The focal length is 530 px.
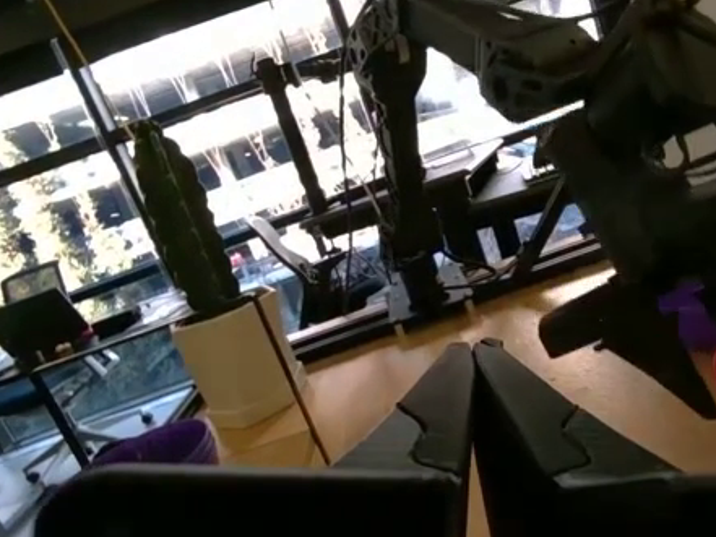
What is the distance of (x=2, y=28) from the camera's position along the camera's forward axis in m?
2.783

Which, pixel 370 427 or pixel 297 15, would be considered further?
pixel 297 15

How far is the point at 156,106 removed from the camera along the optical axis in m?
3.091

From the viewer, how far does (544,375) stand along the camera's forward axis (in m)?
0.499

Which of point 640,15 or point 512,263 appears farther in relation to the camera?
point 512,263

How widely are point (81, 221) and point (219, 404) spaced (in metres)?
3.012

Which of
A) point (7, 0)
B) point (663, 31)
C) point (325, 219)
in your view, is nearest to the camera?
point (663, 31)

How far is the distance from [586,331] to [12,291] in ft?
10.431

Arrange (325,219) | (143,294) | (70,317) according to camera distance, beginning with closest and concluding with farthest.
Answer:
(325,219), (70,317), (143,294)

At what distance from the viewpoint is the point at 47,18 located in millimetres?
2771

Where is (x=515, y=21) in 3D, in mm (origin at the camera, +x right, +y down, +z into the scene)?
(112, -175, 361)

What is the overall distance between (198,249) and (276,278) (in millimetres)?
2666

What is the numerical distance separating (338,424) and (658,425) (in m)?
0.322

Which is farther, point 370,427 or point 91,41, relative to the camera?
point 91,41

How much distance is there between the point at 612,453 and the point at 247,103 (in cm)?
325.6

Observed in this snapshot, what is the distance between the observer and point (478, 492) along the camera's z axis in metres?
0.362

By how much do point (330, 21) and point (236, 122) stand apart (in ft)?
2.553

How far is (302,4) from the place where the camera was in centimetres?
293.6

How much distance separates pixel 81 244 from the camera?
3294 millimetres

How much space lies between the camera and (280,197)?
321.2cm

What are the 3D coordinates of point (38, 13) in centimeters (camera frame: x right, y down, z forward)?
(-154.6, -124.4, 276.5)

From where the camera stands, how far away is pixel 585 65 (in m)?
0.308

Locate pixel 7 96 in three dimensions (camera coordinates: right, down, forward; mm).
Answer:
(-1903, -942, 3123)
